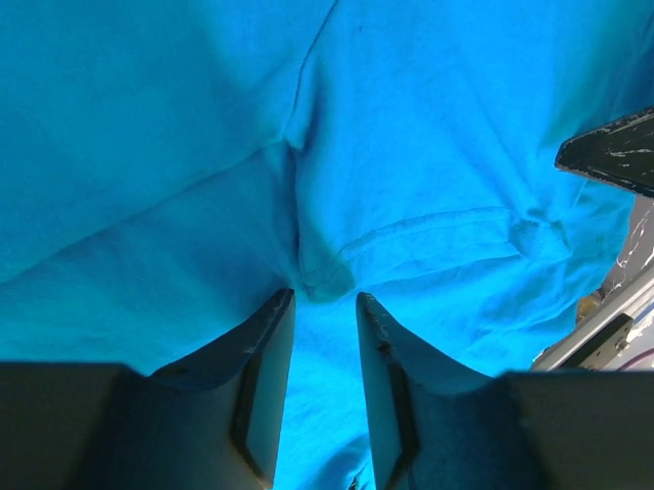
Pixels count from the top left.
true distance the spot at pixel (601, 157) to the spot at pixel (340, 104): 11.5 cm
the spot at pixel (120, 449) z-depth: 3.6 cm
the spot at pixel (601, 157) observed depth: 15.9 cm
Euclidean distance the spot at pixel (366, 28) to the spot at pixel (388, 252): 8.0 cm
